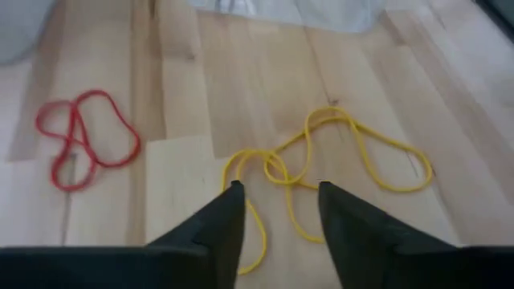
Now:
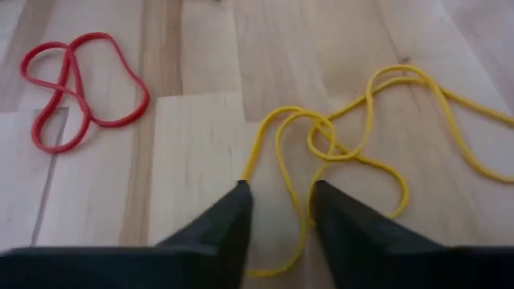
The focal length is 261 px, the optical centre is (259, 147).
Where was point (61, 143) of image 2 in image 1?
[74, 182]
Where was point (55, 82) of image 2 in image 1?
[65, 133]
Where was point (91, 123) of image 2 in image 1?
[96, 164]
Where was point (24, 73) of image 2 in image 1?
[39, 128]
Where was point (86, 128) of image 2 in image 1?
[93, 169]
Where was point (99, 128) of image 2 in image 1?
[103, 168]
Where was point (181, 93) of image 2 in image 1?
[165, 137]
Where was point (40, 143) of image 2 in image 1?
[57, 183]
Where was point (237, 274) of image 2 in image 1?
on the gripper
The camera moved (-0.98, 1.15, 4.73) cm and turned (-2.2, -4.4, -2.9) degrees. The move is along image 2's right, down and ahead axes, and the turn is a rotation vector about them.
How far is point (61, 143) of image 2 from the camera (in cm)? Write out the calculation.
Same point in image 1: (74, 182)
Lens distortion: small
Corrected for the turn = (74, 182) rotated by (2.2, 4.4, 2.9) degrees = (102, 162)
Parallax in x = 102 - 61 = 41 px
Pixels from centre = 102 - 259 = -157 px
Depth = (focal length * move right - pixels from centre * move ahead) / parallax = (261 * (-0.98) - (-157) * 4.73) / 41 = (-255.78 - (-742.61)) / 41 = 486.83 / 41 = 11.9 cm
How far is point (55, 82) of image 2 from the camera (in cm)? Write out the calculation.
Same point in image 1: (65, 133)
Lens distortion: small
Corrected for the turn = (65, 133) rotated by (2.2, 4.4, 2.9) degrees = (95, 115)
Parallax in x = 95 - 55 = 40 px
Pixels from centre = 95 - 259 = -164 px
Depth = (focal length * move right - pixels from centre * move ahead) / parallax = (261 * (-0.98) - (-164) * 4.73) / 40 = (-255.78 - (-775.72)) / 40 = 519.94 / 40 = 13.0 cm
